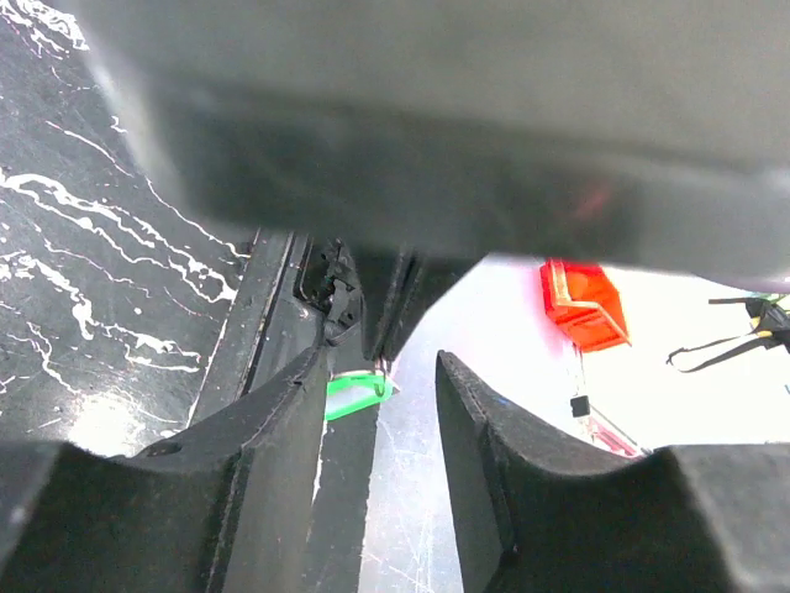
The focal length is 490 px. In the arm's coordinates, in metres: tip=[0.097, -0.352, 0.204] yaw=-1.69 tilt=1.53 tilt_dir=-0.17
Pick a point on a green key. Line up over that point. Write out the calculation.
Green key: at (358, 393)
Spot straight below the gripper: (133, 477)
Offset right in the image ≈ 0.015 m
Offset up in the image ≈ 0.003 m
Image right, in the arm's axes = (cos(yaw), sin(yaw)) = (cos(-1.69), sin(-1.69)) = (-0.119, -0.993)
Image up, in the arm's axes = (-sin(yaw), cos(yaw)) = (0.993, -0.119)
Move = offset right × image right + offset up × image up = 0.015 × (-0.119, -0.993) + 0.003 × (0.993, -0.119) = (0.001, -0.015) m
Target = tip + move = (0.097, -0.352) + (0.001, -0.015) = (0.098, -0.367) m
Distance to move = √(0.001² + (-0.015)²) = 0.015 m
Already lined up (within 0.02 m)? 0.015 < 0.02, so yes
